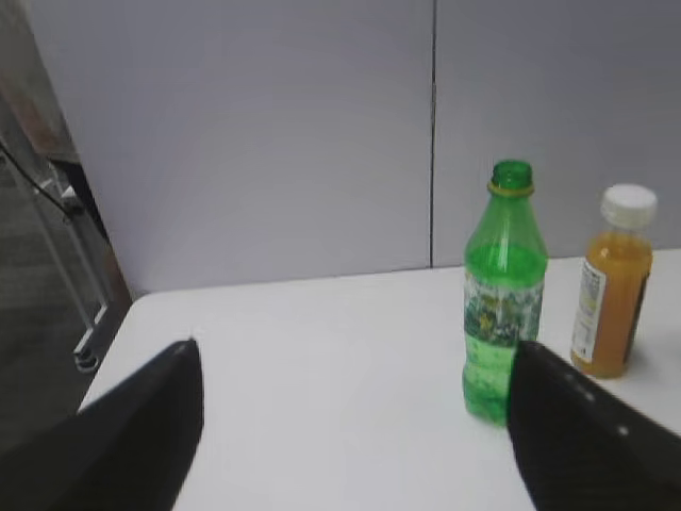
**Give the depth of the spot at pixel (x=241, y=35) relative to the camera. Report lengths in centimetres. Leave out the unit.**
50.5

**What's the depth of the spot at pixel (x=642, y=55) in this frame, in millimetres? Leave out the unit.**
539

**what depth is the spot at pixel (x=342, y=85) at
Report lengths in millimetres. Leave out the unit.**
537

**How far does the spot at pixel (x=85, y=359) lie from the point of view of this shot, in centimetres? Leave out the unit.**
141.4

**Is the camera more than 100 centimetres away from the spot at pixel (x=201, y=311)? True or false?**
false

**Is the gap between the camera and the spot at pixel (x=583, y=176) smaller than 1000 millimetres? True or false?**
true

